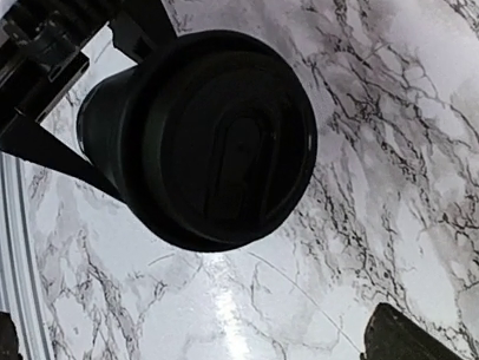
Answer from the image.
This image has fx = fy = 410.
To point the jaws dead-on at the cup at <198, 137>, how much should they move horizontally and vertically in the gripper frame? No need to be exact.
Right 0 centimeters; up 2 centimeters
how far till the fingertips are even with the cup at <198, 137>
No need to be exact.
7 centimeters
